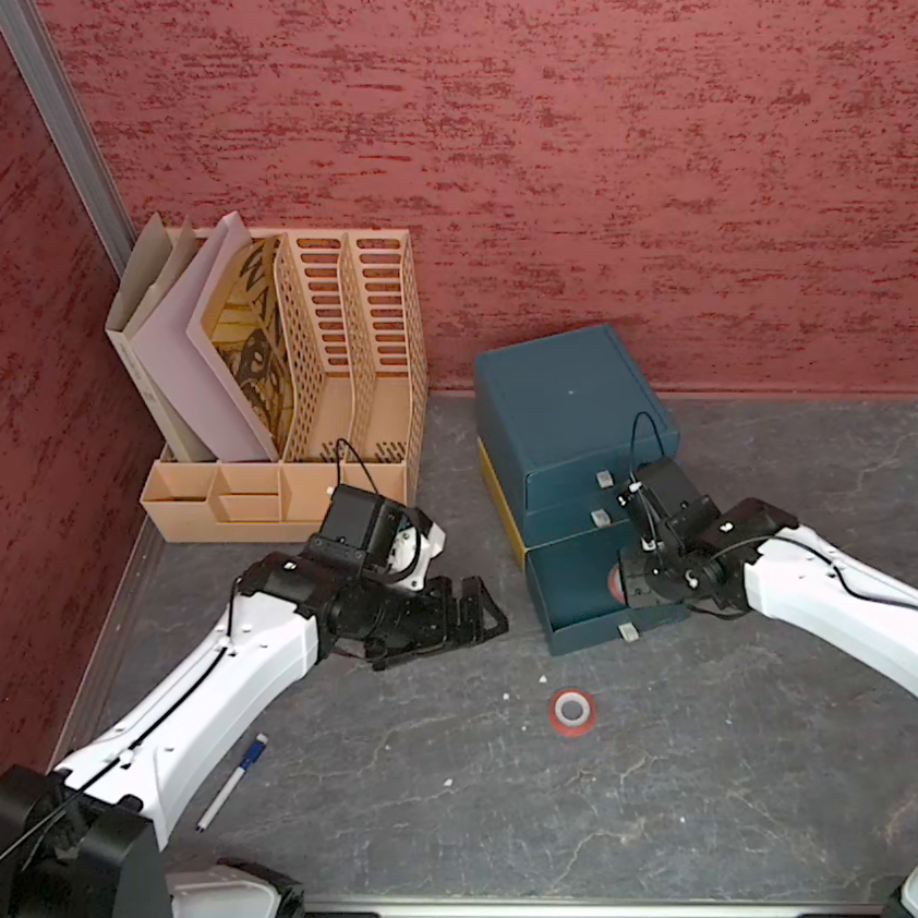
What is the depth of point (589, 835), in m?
0.830
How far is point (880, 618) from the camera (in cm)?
52.5
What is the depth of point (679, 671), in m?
0.949
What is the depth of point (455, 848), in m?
0.820
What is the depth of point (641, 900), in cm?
79.4
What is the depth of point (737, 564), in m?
0.602
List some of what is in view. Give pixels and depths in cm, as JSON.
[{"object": "teal drawer cabinet", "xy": [563, 421], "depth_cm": 90.4}, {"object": "beige plastic file organizer", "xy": [339, 410], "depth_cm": 119.3}, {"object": "pink folder", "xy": [208, 424], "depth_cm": 100.7}, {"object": "beige folder", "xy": [177, 444], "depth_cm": 101.0}]
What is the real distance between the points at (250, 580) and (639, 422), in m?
0.350
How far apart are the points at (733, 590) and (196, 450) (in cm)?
72.1
